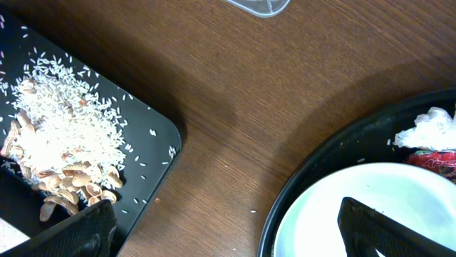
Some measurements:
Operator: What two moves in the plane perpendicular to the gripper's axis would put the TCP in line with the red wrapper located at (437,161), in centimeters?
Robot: Right by 18.4 centimeters and down by 4.2 centimeters
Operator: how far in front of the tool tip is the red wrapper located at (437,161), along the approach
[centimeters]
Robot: 9.7 centimeters
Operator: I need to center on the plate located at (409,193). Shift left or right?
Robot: Right
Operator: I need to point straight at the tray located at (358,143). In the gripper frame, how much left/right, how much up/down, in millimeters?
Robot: Right by 123 millimeters and down by 35 millimeters
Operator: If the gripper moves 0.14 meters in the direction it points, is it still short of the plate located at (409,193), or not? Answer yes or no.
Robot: No
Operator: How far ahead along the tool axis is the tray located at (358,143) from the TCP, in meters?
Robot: 0.117 meters
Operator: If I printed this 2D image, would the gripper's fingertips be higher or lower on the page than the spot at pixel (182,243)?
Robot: Higher
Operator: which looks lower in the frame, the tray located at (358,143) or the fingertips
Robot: The fingertips
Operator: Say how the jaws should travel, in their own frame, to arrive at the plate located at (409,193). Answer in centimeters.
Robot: Right by 17.1 centimeters, down by 7.7 centimeters and forward by 9.7 centimeters
